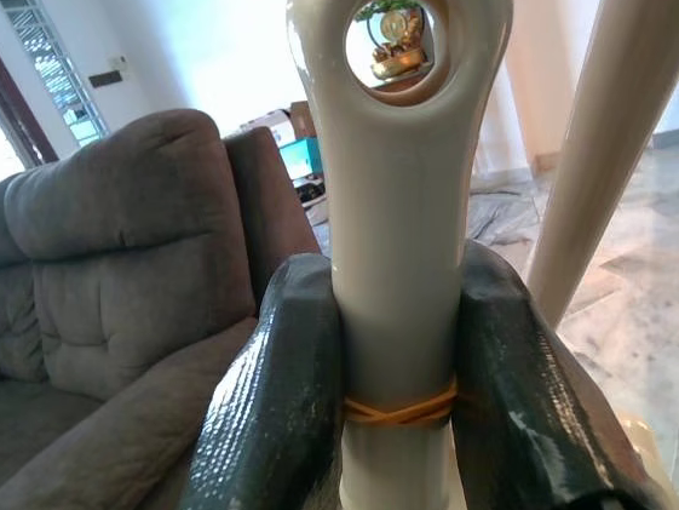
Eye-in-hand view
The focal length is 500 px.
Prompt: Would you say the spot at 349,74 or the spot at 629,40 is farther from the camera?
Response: the spot at 629,40

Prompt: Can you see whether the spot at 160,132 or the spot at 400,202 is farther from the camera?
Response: the spot at 160,132

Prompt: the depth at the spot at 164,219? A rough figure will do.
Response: 85 cm

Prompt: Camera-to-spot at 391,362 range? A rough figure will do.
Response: 8 cm

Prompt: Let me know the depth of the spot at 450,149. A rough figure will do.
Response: 6 cm

